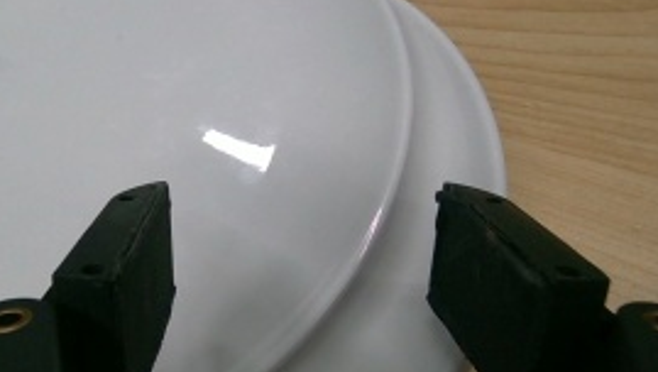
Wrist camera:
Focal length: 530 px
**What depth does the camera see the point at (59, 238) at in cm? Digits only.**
14.6

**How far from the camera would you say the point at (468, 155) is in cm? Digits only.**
12.0

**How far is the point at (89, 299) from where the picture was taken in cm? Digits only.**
6.5

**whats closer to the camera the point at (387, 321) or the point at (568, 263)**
point at (568, 263)

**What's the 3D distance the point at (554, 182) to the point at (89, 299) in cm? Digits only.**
12.5

